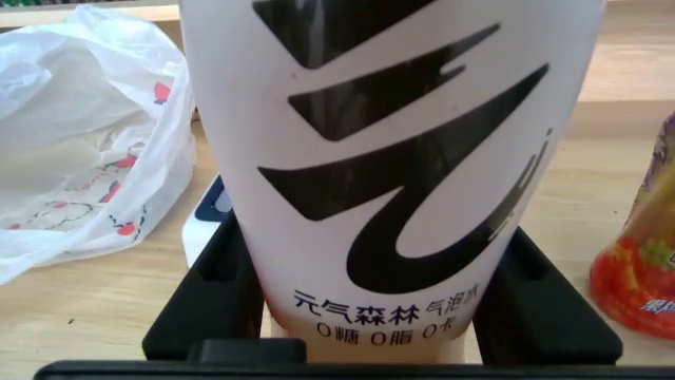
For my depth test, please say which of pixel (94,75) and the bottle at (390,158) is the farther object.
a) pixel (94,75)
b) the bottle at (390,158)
a
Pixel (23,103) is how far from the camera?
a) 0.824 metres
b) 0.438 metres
b
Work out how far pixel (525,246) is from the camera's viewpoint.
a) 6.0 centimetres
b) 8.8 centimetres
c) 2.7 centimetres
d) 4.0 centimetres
b
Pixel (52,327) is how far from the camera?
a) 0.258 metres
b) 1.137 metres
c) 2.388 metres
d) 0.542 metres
a
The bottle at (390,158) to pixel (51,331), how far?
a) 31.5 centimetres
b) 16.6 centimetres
a
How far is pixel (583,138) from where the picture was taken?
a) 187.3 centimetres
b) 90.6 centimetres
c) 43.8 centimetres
c
